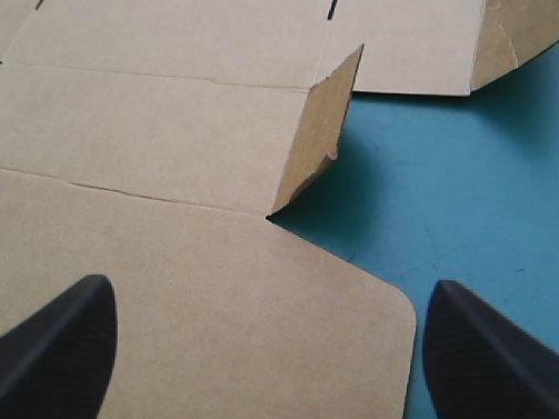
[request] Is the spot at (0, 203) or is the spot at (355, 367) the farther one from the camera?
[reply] The more distant is the spot at (0, 203).
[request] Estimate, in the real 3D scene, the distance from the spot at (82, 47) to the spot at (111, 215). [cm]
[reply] About 16.2 cm, straight-line.
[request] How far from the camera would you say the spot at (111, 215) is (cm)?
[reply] Somewhere near 36.7 cm.
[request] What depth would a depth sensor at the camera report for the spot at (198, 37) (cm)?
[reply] That's 41.6 cm.
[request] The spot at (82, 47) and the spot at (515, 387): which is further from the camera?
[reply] The spot at (82, 47) is further.
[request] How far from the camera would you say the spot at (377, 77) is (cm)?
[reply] I'd say 36.2 cm.
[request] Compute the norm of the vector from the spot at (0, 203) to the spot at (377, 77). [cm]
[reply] Best guess: 28.0 cm.
